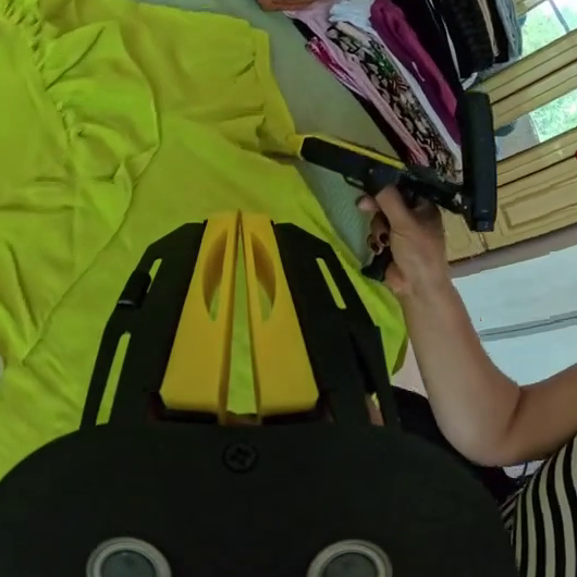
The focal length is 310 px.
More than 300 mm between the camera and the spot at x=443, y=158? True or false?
true
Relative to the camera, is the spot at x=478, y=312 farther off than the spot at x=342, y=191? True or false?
true
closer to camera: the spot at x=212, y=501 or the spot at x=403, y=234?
spot at x=212, y=501
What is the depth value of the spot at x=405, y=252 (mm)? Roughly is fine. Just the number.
270
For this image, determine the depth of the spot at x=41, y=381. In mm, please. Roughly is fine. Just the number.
148
